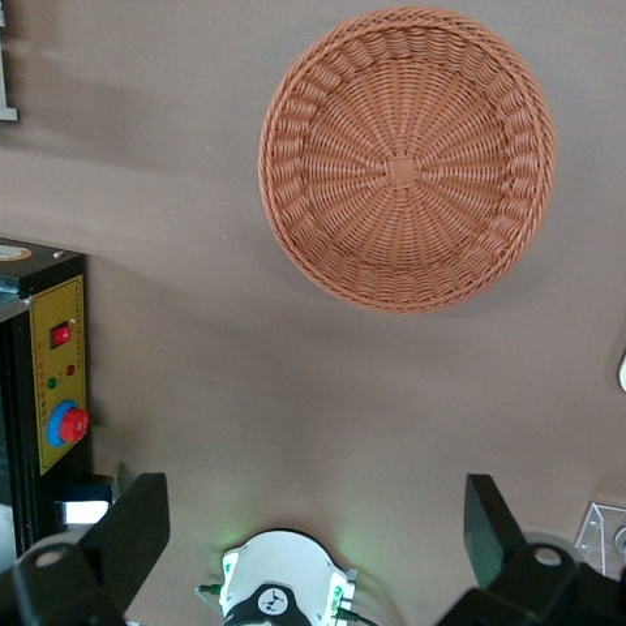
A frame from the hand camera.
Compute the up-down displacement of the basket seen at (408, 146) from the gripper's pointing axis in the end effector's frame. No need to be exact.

Up by 171 millimetres.

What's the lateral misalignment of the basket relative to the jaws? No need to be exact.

Right by 68 millimetres.

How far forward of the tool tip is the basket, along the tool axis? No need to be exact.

402 millimetres.

